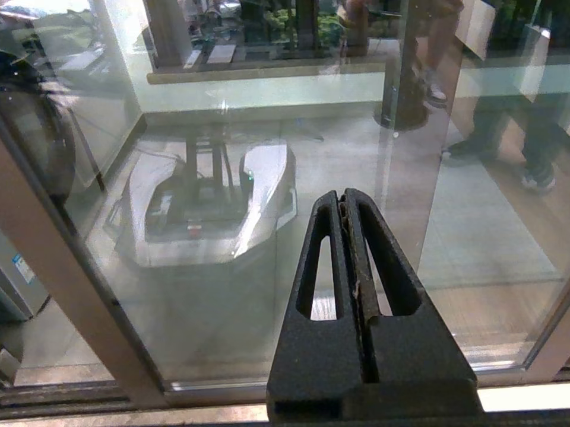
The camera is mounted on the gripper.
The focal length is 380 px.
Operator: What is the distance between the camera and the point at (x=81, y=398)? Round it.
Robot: 112 cm
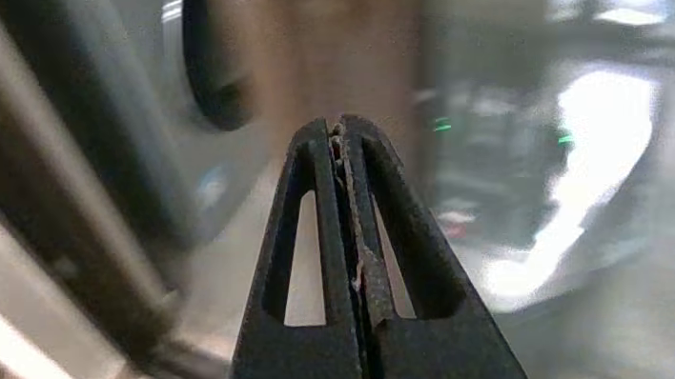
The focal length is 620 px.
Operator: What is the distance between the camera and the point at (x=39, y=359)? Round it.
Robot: 96 cm
